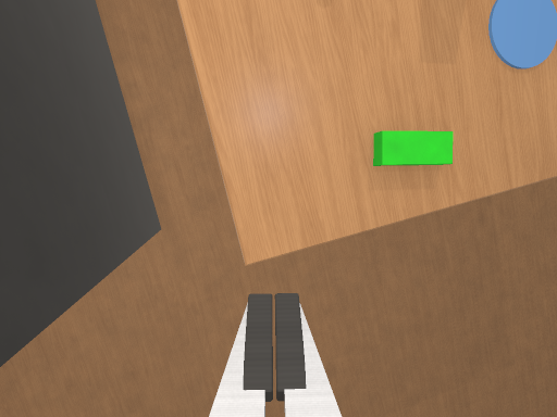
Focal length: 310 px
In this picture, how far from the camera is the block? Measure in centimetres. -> 33.0
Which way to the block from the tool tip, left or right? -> right
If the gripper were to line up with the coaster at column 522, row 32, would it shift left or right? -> right
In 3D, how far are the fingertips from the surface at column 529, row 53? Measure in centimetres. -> 43.8
